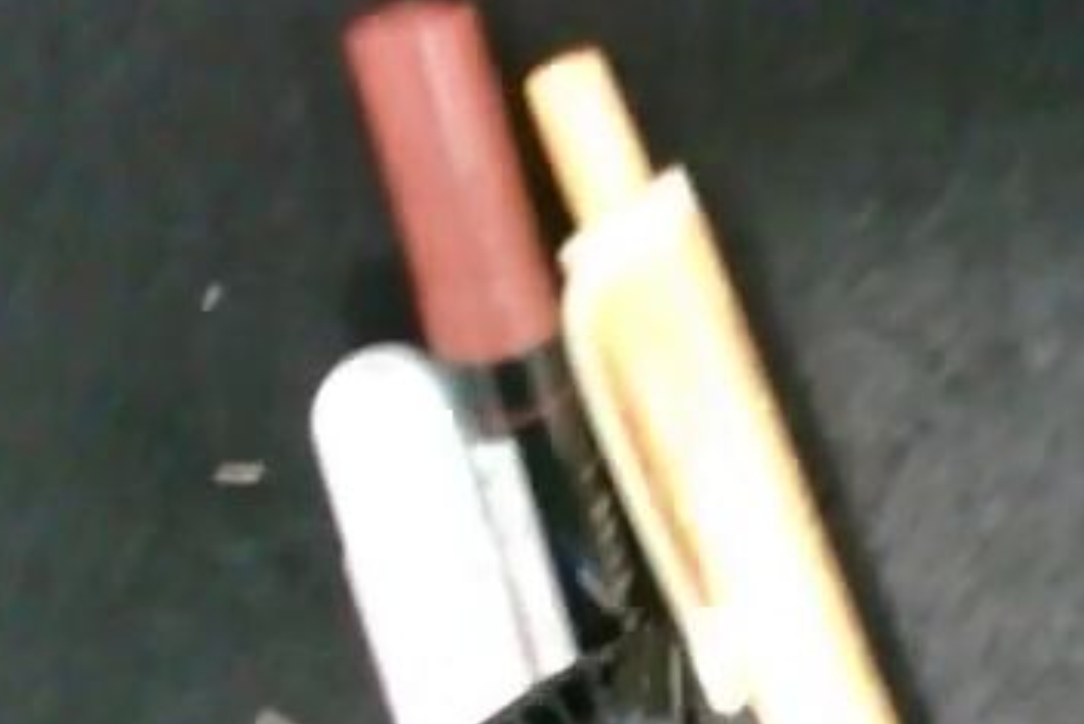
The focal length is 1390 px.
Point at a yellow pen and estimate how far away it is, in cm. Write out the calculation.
Position in the image: (749, 583)
Edges: (699, 671), (854, 610)
Span in pixels = √((854 − 699)² + (671 − 610)²) = 167 px
Actual span ≈ 1.6 cm
Depth = focal length × actual span ÷ span in pixels = 1390 × 1.6 ÷ 167 = 13.3 cm
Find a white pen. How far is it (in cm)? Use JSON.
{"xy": [417, 506], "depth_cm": 12.6}
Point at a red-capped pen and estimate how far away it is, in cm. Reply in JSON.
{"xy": [448, 183], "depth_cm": 11.5}
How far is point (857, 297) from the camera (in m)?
0.13
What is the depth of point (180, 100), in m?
0.12
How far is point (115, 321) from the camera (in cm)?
12.9
